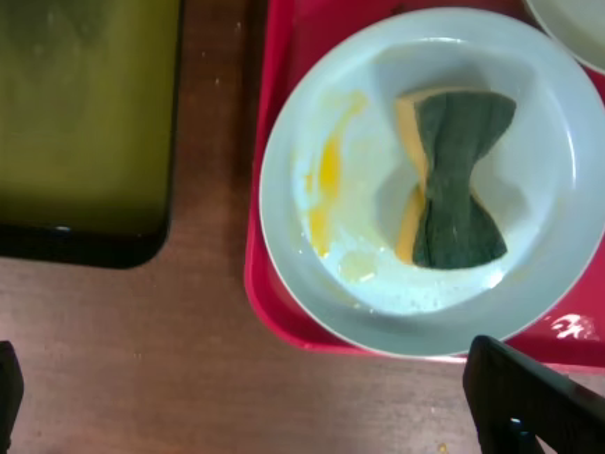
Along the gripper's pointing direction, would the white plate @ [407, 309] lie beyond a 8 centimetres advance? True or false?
true
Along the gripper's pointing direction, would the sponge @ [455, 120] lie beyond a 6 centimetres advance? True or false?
true
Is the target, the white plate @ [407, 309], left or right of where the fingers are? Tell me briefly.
Right, as far as I can tell.
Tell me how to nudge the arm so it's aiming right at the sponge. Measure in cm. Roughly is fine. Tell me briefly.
It needs 10 centimetres to the right and 1 centimetre up.
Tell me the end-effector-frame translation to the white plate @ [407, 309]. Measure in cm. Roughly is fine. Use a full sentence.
It's 10 centimetres to the right, 10 centimetres down and 15 centimetres forward in the gripper's frame.
